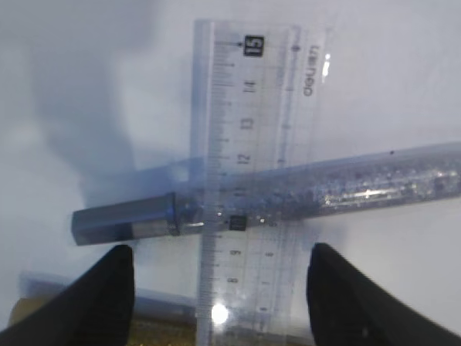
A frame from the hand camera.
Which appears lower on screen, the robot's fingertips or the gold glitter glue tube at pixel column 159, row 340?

The gold glitter glue tube at pixel column 159, row 340

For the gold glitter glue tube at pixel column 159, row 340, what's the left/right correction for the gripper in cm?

Left by 2.1 cm

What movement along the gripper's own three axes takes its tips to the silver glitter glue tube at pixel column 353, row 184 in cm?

Right by 3.9 cm; up by 2.9 cm; forward by 0.3 cm

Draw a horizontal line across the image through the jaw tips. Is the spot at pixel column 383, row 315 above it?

No

